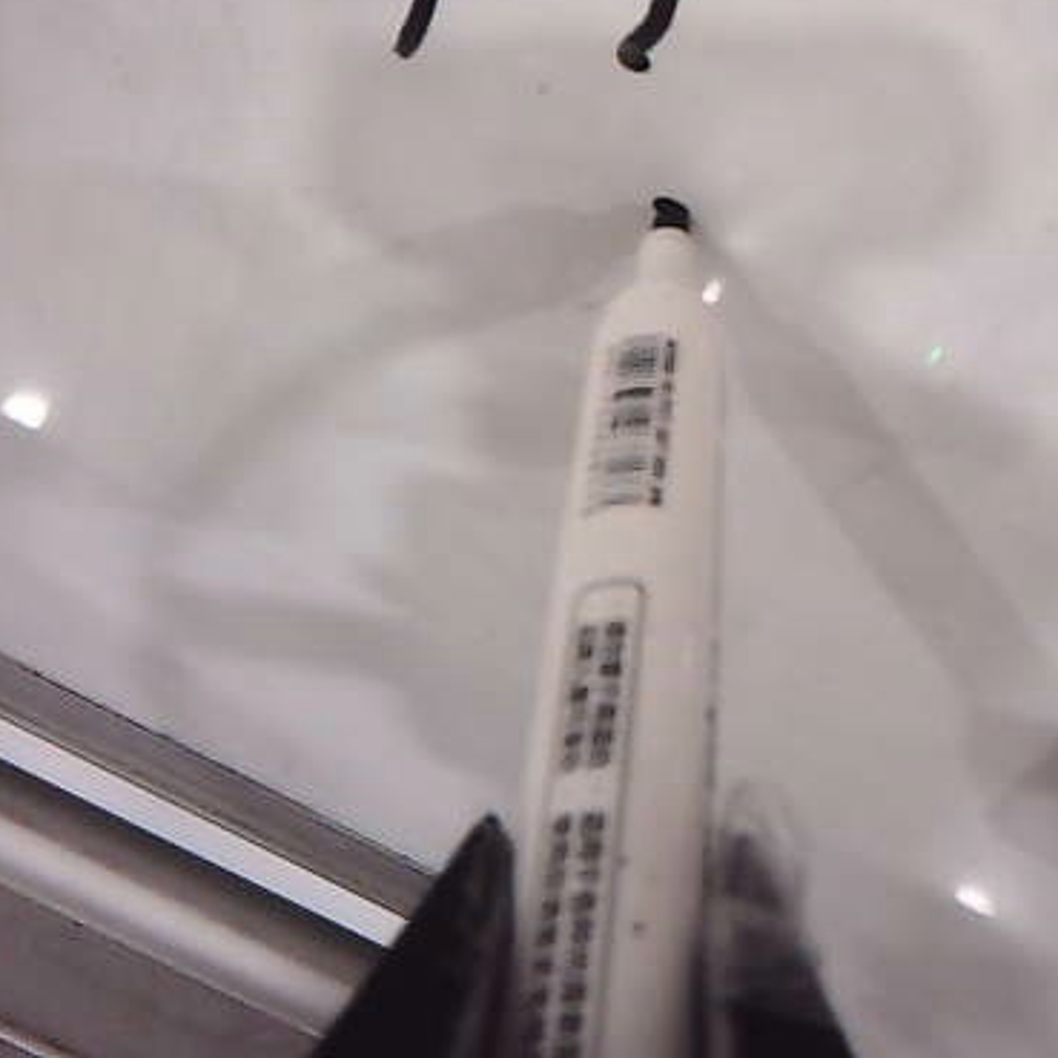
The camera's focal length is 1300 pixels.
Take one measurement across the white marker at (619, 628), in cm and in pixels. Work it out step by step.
Actual size ≈ 1.4 cm
Endpoints: (549, 625), (715, 633)
Size in pixels = √((715 − 549)² + (633 − 625)²) = 166 px
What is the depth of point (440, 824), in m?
0.253
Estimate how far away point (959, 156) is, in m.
0.151
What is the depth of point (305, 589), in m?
0.223
